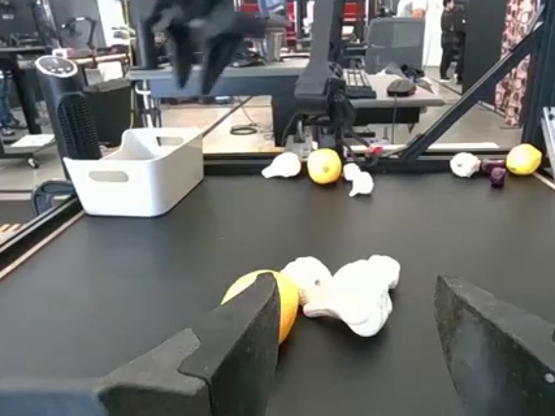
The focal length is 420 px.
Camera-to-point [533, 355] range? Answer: 5.9 cm
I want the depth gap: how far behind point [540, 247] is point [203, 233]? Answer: 10.0 cm
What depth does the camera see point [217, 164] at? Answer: 79.2 cm
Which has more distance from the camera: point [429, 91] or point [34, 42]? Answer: point [34, 42]
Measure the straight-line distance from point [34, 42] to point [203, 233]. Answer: 431.7 cm
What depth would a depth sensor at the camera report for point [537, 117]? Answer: 68.2 cm
